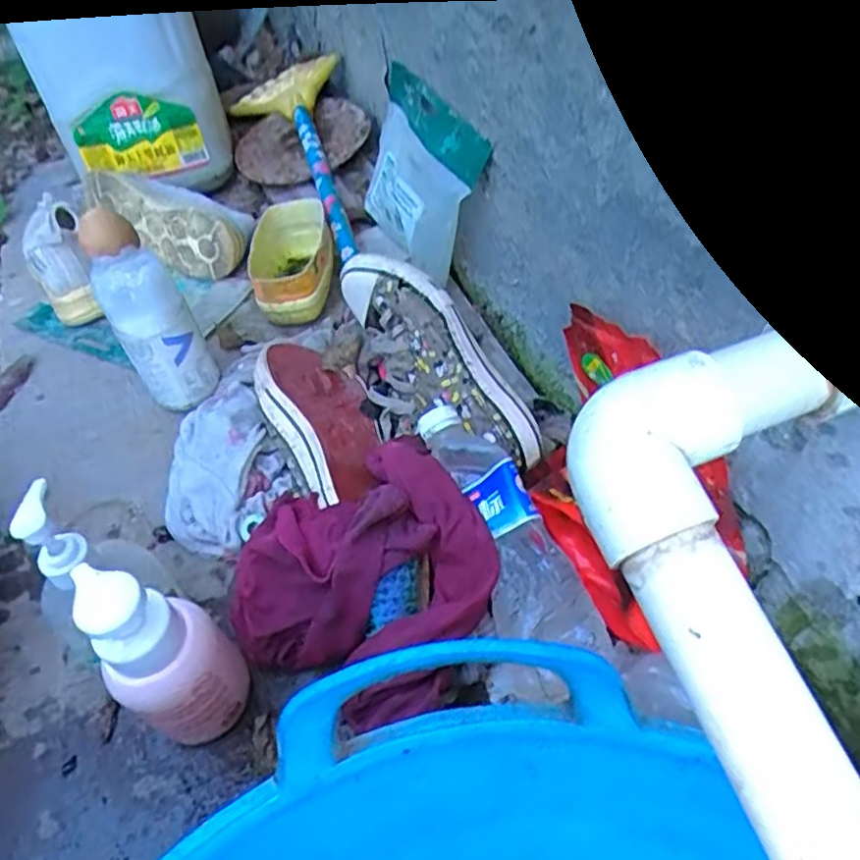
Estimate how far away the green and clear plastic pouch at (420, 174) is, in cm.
73.7
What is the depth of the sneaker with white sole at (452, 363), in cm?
56.8
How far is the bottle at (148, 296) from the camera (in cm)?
60.2
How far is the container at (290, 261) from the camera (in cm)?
76.2
